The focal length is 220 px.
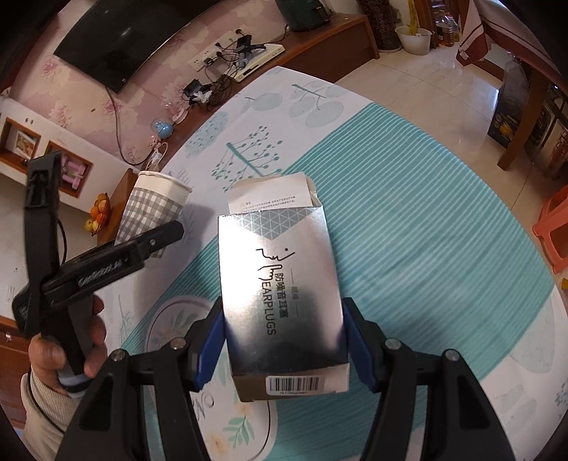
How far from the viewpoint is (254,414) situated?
0.14 metres

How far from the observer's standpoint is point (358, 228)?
5.71 inches

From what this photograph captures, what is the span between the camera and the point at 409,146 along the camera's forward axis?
0.14 m

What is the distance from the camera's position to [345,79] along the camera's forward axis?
1.04m

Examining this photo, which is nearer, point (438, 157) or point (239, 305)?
point (239, 305)

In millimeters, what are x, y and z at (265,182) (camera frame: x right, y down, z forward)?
(-13, -42, 141)

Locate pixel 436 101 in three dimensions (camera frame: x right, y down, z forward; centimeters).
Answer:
(80.4, -76.4, 75.1)

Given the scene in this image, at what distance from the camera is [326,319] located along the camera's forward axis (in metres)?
0.10

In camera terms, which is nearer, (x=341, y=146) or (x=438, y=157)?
(x=438, y=157)

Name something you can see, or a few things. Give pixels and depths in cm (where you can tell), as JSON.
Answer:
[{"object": "box", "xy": [284, 298], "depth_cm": 10.6}, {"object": "patterned tablecloth", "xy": [408, 199], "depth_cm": 13.3}, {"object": "wall-mounted television", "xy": [142, 39]}, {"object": "tabletop", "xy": [443, 227], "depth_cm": 11.6}]

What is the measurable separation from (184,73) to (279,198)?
4.584ft

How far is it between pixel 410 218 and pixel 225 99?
1105 millimetres

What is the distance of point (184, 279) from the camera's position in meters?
0.21

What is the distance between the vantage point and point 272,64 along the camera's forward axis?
82.4cm

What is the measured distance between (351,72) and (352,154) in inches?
56.29

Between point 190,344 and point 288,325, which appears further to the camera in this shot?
point 288,325

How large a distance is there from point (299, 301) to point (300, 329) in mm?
14

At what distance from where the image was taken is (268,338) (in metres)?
0.10
